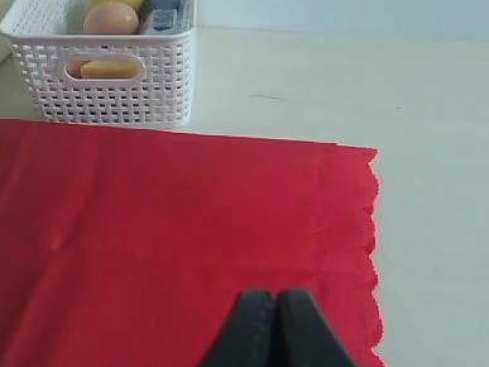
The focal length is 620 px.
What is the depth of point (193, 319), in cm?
36.5
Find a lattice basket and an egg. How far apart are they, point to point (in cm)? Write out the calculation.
Lattice basket: pixel (41, 24), depth ≈ 56.3 cm
Egg: pixel (109, 18), depth ≈ 57.6 cm
Difference across the image ≈ 5.8 cm
Depth difference = 57.6 - 56.3 = 1.3 cm
Distance = sqrt(difference across the image^2 + depth difference^2) = sqrt(5.8^2 + 1.3^2) = 5.9 cm
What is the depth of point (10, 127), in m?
0.49
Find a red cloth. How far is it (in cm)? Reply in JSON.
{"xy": [128, 236], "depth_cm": 41.7}
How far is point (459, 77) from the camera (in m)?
0.61
